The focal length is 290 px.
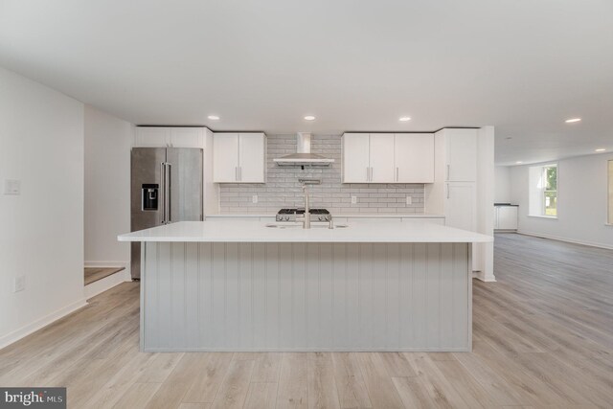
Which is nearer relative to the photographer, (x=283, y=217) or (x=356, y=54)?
(x=356, y=54)

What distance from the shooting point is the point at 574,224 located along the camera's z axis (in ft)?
25.0

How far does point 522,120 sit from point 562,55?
2084mm

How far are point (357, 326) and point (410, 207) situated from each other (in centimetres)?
306

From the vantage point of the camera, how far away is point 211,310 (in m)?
2.34

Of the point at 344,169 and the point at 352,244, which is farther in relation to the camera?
the point at 344,169

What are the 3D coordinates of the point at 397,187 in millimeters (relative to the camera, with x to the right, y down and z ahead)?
(1539, -290, 4930)

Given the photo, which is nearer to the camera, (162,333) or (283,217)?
(162,333)

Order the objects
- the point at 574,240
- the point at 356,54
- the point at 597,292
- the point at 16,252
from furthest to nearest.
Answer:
the point at 574,240 > the point at 597,292 > the point at 16,252 > the point at 356,54

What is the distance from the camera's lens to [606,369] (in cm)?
208

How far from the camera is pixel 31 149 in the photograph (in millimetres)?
2697

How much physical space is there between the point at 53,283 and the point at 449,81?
168 inches

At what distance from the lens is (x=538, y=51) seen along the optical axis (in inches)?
82.0

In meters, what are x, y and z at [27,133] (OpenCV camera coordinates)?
(-2.54, -0.64, 2.66)

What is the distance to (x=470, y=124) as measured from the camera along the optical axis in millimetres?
4141

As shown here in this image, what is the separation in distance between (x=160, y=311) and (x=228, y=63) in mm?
2036

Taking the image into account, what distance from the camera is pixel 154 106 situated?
3.42m

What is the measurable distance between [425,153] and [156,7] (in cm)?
400

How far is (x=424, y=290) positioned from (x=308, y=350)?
40.8 inches

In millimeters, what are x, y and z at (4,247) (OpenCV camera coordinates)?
(-2526, 360, 2449)

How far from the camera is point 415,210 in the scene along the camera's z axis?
4914mm

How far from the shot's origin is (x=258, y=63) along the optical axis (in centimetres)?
230

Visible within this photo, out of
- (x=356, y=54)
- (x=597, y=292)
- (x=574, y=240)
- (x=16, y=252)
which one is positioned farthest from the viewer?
(x=574, y=240)
